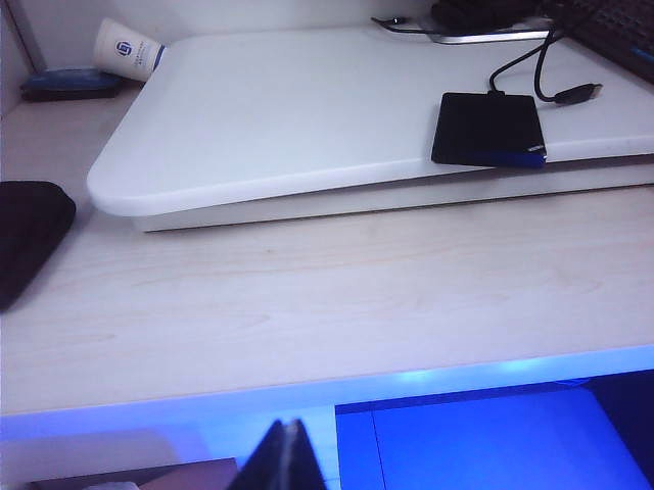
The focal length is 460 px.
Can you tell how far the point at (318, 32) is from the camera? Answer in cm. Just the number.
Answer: 63.7
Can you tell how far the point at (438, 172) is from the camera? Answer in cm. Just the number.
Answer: 36.2
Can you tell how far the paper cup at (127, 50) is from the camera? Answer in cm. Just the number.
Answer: 61.7
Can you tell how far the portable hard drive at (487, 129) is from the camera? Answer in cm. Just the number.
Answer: 35.8
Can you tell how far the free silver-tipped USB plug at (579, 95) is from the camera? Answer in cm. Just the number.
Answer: 42.0
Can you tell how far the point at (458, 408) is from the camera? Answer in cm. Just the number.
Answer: 107.6
